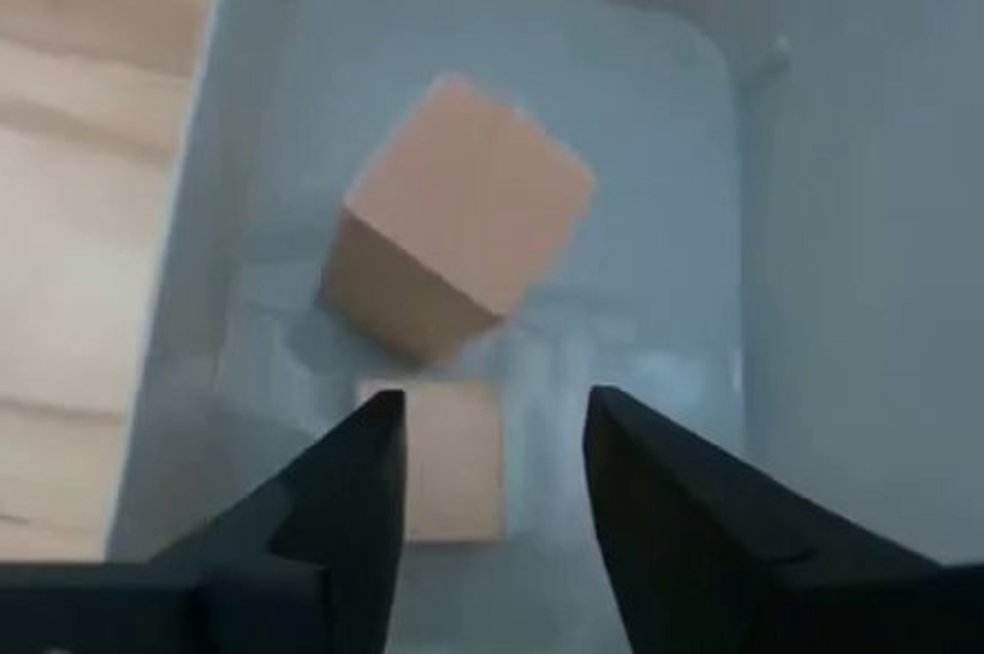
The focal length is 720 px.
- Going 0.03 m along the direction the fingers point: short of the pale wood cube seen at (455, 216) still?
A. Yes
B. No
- B
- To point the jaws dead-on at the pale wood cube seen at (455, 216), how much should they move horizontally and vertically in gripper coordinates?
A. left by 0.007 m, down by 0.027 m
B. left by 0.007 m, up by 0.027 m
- B
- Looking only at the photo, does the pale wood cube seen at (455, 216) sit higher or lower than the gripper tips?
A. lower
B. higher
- B
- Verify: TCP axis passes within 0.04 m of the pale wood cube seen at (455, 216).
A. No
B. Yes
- B
